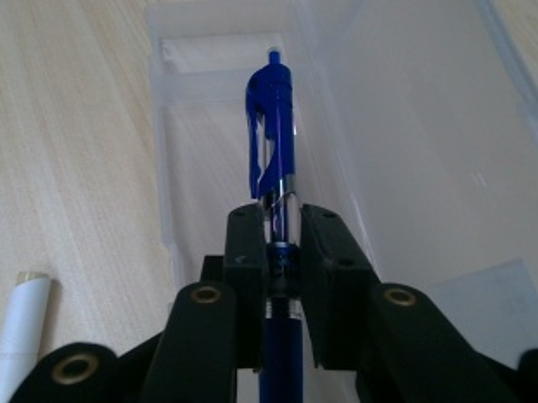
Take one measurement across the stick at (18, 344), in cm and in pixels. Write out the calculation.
Actual size ≈ 1.3 cm
Edge pixels: (0, 340), (38, 350)
Size in pixels = sqrt((38 - 0)^2 + (350 - 340)^2) = 39 px
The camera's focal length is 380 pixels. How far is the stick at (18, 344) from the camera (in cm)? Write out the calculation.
Distance = focal length * actual size / size in pixels = 380 * 1.3 / 39 = 12.7 cm
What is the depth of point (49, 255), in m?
0.149
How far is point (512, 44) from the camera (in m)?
0.209
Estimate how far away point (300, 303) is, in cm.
8.9
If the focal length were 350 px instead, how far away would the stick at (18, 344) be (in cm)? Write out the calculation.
Distance = focal length * actual size / size in pixels = 350 * 1.3 / 39 = 11.7 cm
